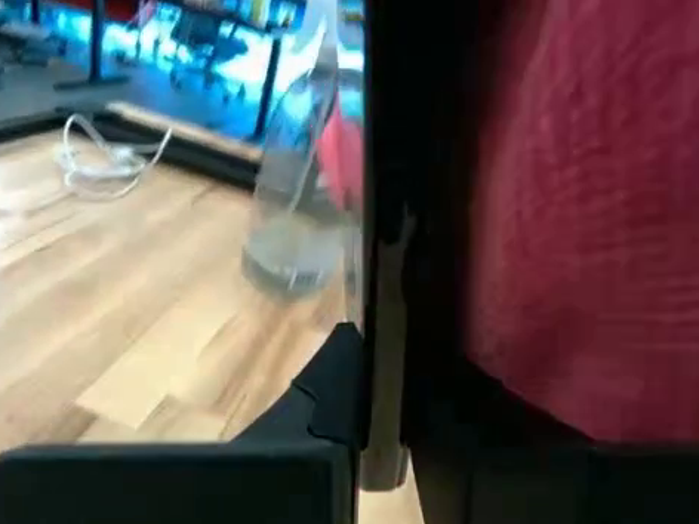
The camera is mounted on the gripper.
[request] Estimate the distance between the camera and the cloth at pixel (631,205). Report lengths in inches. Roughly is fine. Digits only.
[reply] 3
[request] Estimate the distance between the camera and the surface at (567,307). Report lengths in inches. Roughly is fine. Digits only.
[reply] 3
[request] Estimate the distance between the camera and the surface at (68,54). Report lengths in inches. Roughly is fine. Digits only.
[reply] 168
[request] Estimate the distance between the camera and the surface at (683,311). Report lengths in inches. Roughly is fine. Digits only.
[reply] 3
